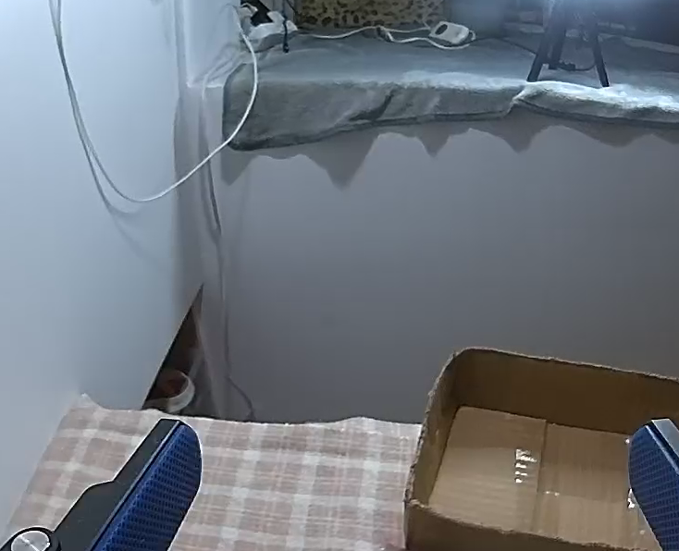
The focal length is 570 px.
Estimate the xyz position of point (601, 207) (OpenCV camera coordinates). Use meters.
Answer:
(0.385, -0.101, 0.774)

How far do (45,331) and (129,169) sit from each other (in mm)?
236

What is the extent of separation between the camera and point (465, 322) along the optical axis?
898 mm

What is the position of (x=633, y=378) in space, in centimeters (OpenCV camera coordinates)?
(23.4, 8.5, 40.9)

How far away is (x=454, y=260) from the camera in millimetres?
843

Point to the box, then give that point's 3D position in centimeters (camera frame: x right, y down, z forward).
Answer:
(586, 401), at (20.1, 10.6, 42.9)

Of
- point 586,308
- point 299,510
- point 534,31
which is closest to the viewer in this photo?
point 299,510

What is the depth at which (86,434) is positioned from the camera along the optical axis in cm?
44.8

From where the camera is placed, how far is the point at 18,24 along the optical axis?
0.372m

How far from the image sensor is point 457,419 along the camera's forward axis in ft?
1.504

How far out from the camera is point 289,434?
45.3 centimetres

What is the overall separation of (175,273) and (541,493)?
57.7 centimetres

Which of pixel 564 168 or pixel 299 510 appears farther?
pixel 564 168

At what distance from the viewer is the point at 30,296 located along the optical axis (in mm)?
431

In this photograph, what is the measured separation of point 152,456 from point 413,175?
720 mm

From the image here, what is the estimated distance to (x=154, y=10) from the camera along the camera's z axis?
624 mm

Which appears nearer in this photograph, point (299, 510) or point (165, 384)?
point (299, 510)

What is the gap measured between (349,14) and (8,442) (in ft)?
3.873
